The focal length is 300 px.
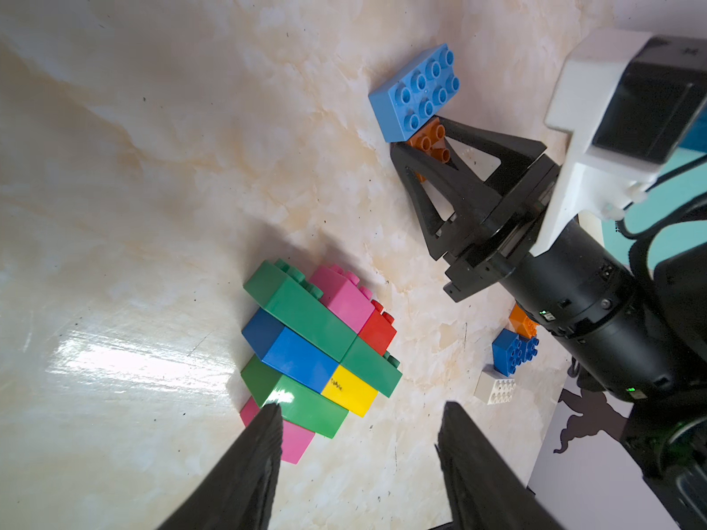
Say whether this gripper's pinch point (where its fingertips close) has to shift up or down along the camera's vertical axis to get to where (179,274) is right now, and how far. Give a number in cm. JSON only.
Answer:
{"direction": "up", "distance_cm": 4.3}

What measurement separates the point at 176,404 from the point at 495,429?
46.5 centimetres

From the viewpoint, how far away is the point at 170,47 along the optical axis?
0.396 feet

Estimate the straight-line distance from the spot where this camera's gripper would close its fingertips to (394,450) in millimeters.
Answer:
238

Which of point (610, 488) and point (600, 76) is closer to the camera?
point (600, 76)

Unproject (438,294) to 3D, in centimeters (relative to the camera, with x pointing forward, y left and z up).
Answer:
(28.2, -8.1, -2.6)

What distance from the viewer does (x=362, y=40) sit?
0.568 ft

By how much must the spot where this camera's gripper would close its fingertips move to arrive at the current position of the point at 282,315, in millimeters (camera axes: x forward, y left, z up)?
(50, 36, 24)

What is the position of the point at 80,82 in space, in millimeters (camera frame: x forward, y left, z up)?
(108, 100, 63)

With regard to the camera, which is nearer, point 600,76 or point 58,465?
point 600,76

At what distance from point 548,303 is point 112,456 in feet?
0.792

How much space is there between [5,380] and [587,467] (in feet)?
3.024

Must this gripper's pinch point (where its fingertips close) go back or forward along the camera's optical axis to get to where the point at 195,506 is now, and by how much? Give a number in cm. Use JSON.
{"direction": "back", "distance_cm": 3.7}

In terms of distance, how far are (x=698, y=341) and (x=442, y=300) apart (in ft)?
0.554

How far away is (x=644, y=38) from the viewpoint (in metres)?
0.101

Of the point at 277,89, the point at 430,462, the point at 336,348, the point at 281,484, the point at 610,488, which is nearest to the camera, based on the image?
the point at 277,89

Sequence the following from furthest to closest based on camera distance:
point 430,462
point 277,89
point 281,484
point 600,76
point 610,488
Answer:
point 610,488 > point 430,462 > point 281,484 > point 277,89 > point 600,76

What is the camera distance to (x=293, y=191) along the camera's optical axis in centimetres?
16.9

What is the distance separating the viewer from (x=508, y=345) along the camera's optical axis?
374 millimetres

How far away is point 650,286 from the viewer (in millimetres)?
162

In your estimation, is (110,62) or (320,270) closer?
(110,62)

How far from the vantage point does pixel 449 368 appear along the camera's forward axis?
328 millimetres

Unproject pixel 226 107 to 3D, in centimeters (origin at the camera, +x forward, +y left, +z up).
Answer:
(13.8, 6.0, 7.0)

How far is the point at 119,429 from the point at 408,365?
0.211 meters

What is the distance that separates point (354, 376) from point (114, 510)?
133mm

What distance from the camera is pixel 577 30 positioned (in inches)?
13.50

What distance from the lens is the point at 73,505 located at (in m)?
0.141
